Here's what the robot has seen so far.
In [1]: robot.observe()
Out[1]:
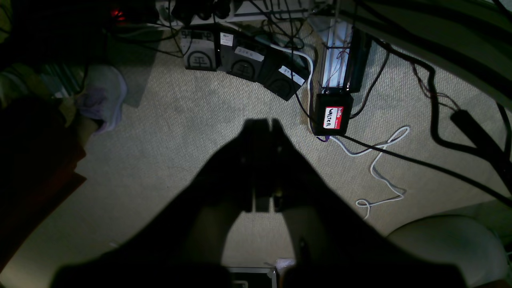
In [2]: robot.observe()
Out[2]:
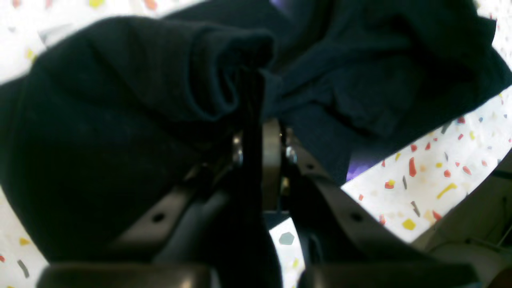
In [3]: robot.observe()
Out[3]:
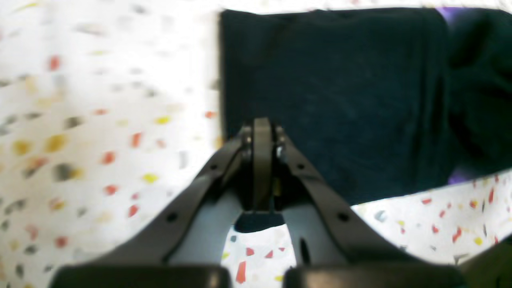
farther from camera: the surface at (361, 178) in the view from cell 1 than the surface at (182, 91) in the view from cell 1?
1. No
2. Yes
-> 2
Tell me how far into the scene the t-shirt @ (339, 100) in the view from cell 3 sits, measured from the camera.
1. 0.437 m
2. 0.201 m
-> 2
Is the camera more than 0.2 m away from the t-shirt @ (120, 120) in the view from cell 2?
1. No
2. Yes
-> 1
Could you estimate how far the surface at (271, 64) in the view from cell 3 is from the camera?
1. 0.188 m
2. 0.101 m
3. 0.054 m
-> 1
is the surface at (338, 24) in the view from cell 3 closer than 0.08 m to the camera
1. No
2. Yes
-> 1
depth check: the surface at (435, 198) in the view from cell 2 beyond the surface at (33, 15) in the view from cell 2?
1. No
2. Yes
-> 2
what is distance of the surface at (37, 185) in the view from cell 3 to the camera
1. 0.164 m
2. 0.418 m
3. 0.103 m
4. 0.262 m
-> 1
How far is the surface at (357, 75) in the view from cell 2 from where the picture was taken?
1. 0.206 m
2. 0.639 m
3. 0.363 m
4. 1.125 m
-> 1
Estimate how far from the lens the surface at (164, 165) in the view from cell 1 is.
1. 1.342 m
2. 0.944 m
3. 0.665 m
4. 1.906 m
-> 3
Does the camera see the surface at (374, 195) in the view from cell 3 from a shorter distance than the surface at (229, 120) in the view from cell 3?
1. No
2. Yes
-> 1
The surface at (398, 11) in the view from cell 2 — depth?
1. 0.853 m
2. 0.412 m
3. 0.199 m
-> 3
